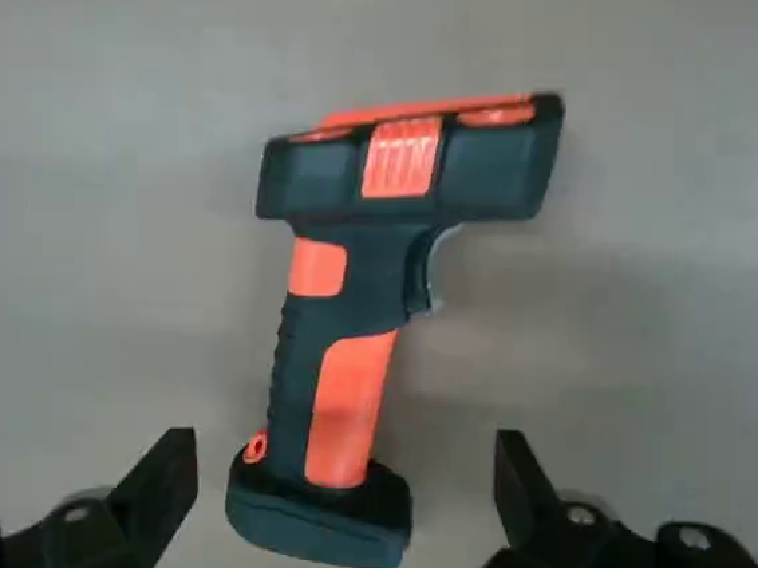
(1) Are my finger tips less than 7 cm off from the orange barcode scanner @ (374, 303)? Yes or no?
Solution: yes
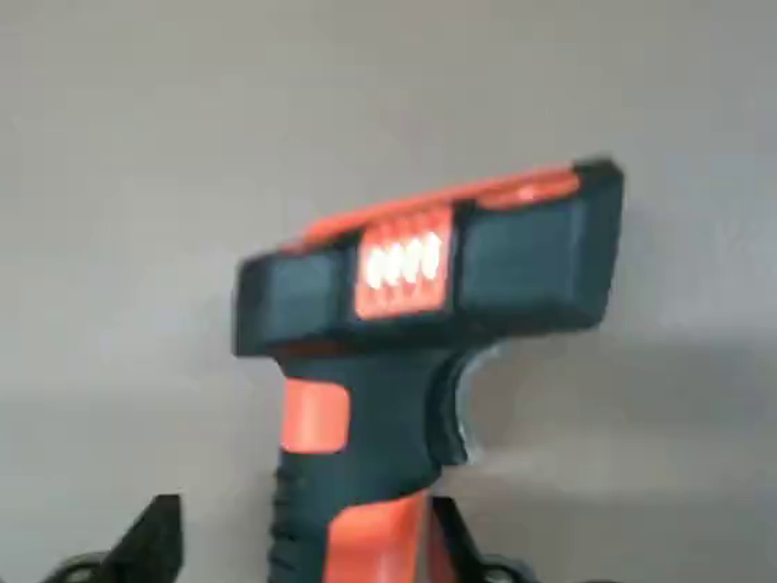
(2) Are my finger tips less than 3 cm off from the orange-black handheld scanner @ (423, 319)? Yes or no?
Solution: no
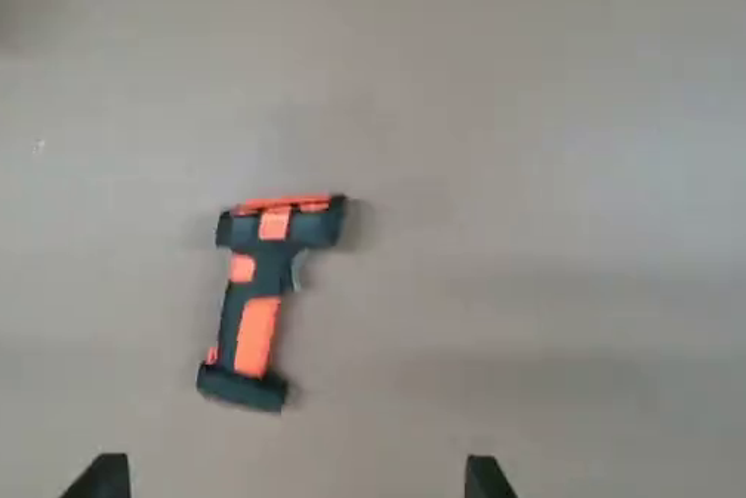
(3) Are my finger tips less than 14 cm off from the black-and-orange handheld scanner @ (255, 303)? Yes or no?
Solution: no
